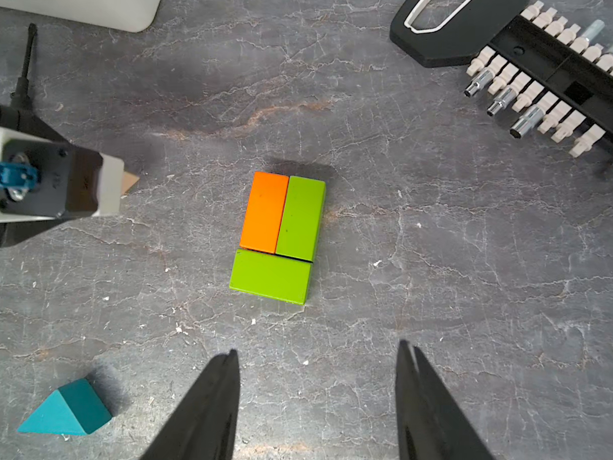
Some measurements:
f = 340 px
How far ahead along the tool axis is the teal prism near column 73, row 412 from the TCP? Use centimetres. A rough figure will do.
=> Approx. 10 cm.
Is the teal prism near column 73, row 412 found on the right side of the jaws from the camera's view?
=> No.
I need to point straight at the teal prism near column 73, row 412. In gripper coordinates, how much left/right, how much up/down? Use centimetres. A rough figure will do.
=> Left 18 cm; down 16 cm.
